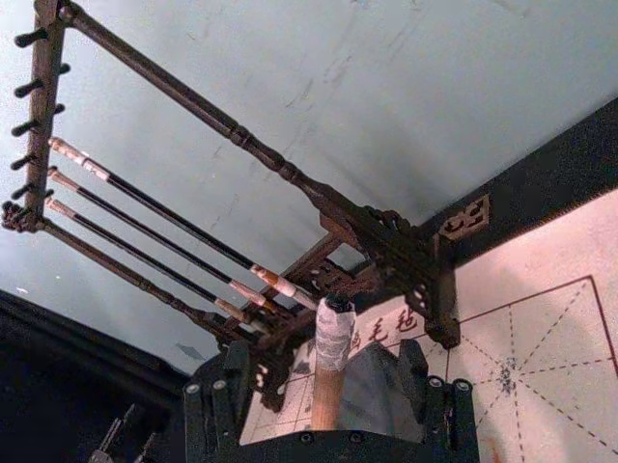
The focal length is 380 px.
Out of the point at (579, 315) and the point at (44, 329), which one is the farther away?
The point at (44, 329).
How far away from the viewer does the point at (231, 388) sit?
Roughly 5.6 in.
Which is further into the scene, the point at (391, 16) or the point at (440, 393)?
The point at (391, 16).
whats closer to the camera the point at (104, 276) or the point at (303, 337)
The point at (303, 337).
